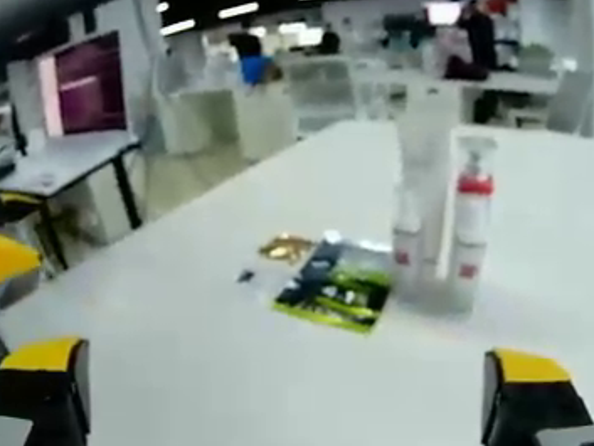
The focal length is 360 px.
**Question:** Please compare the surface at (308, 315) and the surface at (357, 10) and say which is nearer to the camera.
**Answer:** the surface at (308, 315)

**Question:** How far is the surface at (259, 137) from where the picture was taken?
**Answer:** ~294.2 cm

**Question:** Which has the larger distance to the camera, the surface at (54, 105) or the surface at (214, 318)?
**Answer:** the surface at (54, 105)

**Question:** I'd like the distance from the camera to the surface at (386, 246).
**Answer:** ~46.4 cm

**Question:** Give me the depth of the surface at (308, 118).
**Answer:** ~213.4 cm

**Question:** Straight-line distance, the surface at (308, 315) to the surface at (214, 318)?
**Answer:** ~10.3 cm

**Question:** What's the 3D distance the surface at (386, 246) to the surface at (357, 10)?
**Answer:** ~526.0 cm

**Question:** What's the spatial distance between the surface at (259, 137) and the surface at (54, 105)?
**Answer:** ~230.9 cm

